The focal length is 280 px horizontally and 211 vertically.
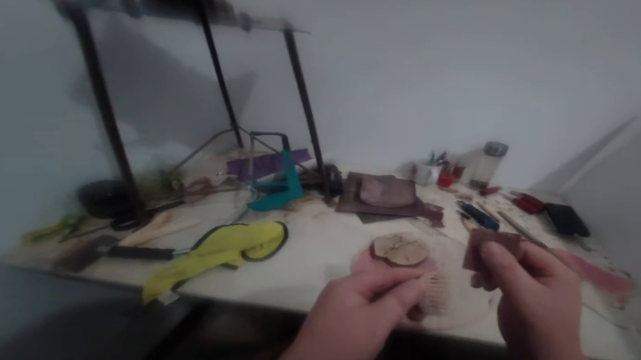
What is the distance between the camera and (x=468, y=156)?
2.862ft

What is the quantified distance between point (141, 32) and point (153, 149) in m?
0.367

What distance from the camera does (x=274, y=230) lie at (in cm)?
61.0

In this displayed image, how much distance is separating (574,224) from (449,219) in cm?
34.2

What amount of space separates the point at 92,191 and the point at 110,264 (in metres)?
0.221

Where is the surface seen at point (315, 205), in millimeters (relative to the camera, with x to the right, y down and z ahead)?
(-9, 90, 741)

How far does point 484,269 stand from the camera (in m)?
0.223

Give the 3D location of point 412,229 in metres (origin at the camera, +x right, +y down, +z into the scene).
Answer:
(0.221, 0.157, 0.634)

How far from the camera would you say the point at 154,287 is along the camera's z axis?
0.512 metres

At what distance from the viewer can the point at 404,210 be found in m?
0.710

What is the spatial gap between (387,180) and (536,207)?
45.8 cm

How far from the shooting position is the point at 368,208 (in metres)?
0.724

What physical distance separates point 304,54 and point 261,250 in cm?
117.4

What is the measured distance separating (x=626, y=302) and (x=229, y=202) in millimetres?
917

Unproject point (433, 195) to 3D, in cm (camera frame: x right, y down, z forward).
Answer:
(33.5, 5.9, 78.7)

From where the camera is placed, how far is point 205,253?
1.830ft

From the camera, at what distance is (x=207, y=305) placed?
3.426 feet

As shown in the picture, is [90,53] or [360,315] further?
[90,53]

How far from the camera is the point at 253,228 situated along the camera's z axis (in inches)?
23.94
